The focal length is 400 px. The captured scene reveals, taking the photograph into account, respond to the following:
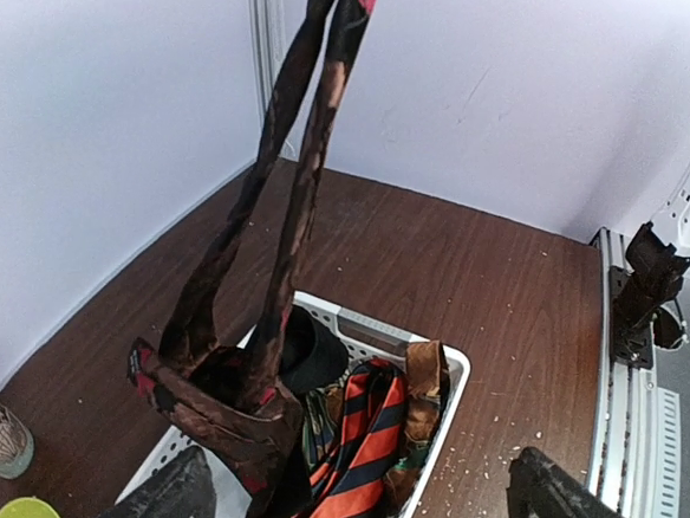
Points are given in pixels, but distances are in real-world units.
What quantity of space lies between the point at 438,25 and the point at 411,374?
571mm

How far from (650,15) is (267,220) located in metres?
0.72

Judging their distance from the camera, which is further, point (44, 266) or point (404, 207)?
point (404, 207)

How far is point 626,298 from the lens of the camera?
470mm

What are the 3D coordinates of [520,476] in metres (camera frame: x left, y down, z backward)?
(-0.044, 0.054, -0.083)

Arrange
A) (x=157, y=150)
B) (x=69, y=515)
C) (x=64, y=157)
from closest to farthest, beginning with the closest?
(x=69, y=515)
(x=64, y=157)
(x=157, y=150)

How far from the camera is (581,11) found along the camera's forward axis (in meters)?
0.46

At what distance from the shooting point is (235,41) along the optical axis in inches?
27.57

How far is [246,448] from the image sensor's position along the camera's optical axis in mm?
207

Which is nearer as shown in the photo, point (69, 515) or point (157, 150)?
point (69, 515)

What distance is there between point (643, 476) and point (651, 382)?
13.6 cm

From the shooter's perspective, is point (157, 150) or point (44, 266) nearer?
point (44, 266)

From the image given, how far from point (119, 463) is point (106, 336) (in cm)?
19.1

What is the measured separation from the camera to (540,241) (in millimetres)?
623

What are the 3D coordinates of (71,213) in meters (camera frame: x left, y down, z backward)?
(0.407, -0.069, -0.496)

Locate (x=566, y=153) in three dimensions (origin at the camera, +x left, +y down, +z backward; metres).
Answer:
(-0.391, -0.190, -0.615)

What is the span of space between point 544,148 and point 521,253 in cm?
20.5

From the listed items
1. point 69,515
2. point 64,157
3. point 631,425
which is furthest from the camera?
point 64,157

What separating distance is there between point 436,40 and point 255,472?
0.68 metres

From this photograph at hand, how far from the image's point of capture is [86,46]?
0.43 m

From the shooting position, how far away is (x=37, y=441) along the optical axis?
0.35m

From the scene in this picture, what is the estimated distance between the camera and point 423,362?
0.34 meters

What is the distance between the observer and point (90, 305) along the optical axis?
52.0 cm
